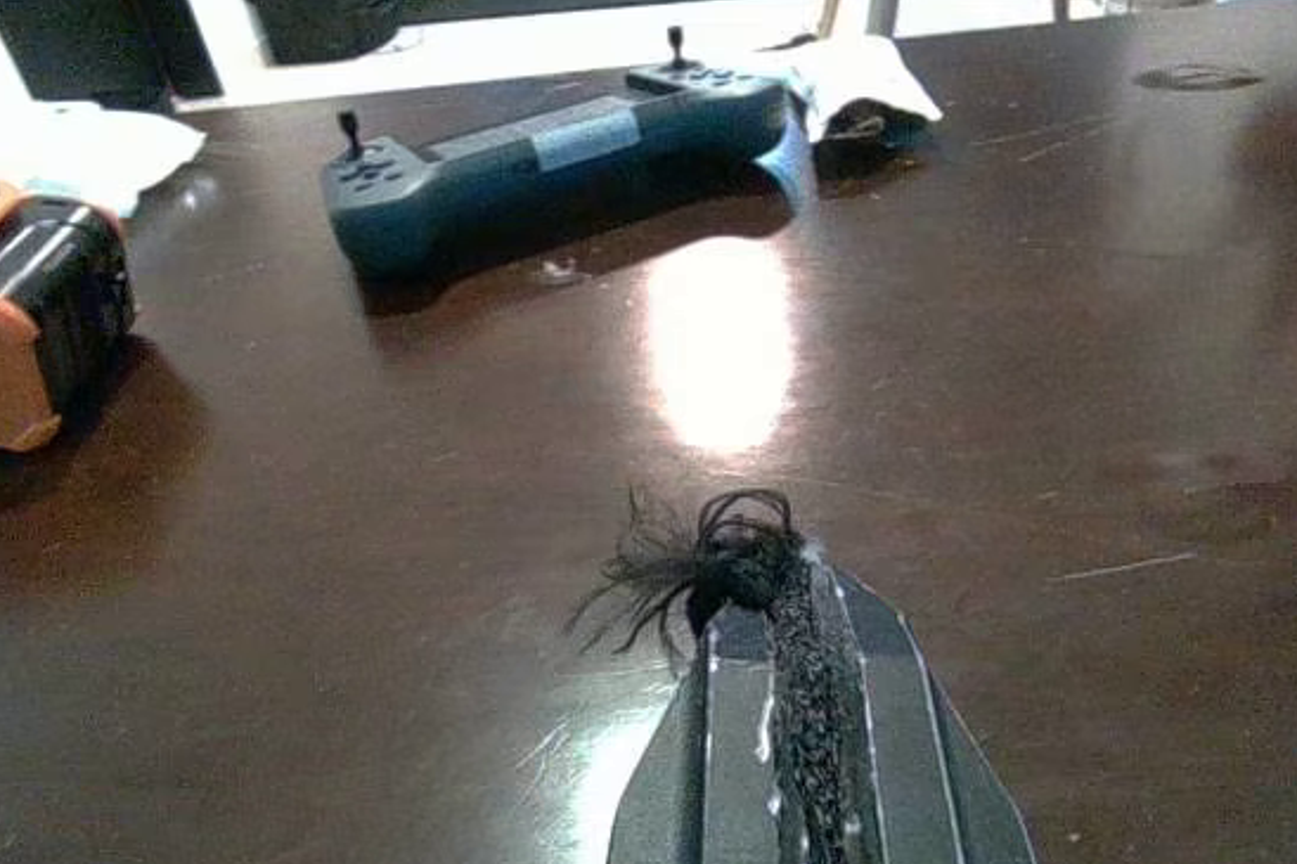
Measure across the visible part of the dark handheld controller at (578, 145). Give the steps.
Actual span ≈ 17.9 cm
Edges: (327, 209), (781, 94)
Span in pixels = √((781 − 327)² + (209 − 94)²) = 468 px
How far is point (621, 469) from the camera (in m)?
0.251
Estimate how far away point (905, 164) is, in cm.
38.5
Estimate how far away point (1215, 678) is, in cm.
18.7
